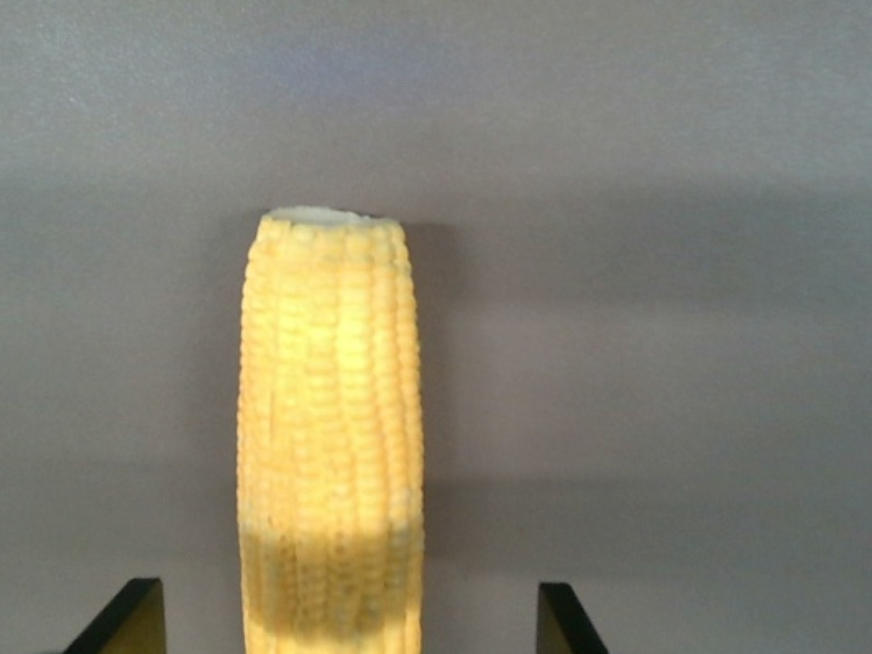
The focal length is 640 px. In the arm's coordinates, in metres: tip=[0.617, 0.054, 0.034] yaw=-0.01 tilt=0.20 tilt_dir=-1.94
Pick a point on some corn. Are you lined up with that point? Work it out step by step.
Corn: at (330, 428)
Spot straight below the gripper: (356, 597)
Error right in the picture ~ -0.003 m
Error up in the picture ~ 0.053 m
Picture right, in the arm's axes = (cos(yaw), sin(yaw)) = (cos(-0.01), sin(-0.01)) = (1.000, -0.010)
Picture up, in the arm's axes = (-sin(yaw), cos(yaw)) = (0.010, 1.000)
Move = error right * picture right + error up * picture up = -0.003 * (1.000, -0.010) + 0.053 * (0.010, 1.000) = (-0.002, 0.053) m
New position = tip + move = (0.617, 0.054) + (-0.002, 0.053) = (0.615, 0.107) m
Distance to move = sqrt((-0.002)**2 + 0.053**2) = 0.053 m
Lined up (within 0.02 m)? 0.053 >= 0.02, so no
